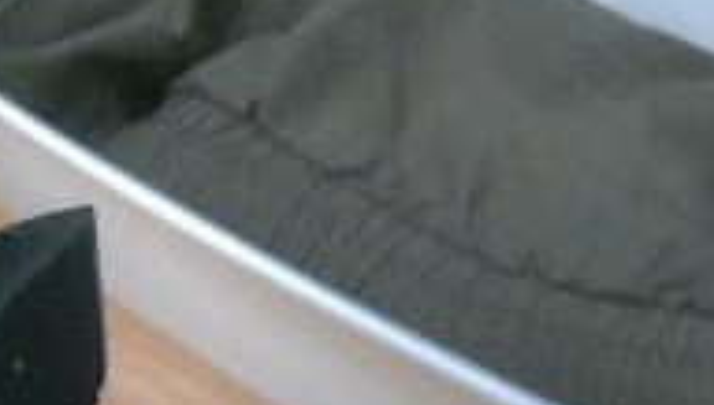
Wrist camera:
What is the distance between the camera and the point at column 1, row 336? About 68 mm.
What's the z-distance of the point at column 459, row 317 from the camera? About 201 mm.
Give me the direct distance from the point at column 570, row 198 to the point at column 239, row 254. About 129 mm.
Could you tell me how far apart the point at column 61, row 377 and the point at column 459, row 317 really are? About 135 mm.
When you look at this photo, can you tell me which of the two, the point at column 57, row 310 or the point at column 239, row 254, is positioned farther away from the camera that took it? The point at column 239, row 254.
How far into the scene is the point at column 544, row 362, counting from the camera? About 188 mm.
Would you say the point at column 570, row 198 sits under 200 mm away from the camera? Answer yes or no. No.
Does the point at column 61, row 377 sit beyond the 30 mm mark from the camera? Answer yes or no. Yes.
